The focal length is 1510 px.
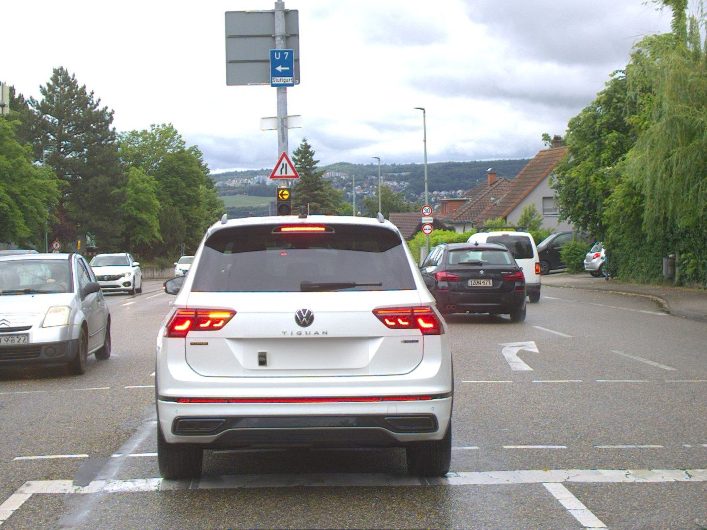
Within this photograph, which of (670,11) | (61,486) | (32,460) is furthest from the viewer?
(670,11)

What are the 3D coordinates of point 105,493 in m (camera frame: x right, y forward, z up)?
(-1.51, 9.21, -1.38)

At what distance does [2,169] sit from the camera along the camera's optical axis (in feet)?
239

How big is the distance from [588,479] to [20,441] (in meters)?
4.56

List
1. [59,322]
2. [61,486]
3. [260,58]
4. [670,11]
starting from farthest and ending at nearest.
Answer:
[670,11], [260,58], [59,322], [61,486]

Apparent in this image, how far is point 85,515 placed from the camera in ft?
28.1

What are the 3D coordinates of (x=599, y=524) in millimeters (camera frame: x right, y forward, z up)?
(1309, 8086, -1373)

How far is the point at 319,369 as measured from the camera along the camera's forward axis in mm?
8608

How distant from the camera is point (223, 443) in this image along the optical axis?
856 cm

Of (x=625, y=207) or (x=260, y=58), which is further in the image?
(x=625, y=207)

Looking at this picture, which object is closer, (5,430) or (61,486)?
(61,486)

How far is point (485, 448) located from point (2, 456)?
11.5ft

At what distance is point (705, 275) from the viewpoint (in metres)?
44.7

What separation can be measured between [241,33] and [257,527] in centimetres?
3369

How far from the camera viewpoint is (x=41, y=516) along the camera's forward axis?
8346mm

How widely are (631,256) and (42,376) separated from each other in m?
38.2

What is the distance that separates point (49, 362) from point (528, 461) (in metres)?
8.77

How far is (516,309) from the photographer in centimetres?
2687

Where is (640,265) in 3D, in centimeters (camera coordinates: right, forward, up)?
(974, 5173, -3)

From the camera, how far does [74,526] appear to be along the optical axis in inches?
324

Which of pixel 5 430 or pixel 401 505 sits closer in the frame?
pixel 401 505

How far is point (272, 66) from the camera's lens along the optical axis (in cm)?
4080

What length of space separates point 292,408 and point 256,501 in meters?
0.64
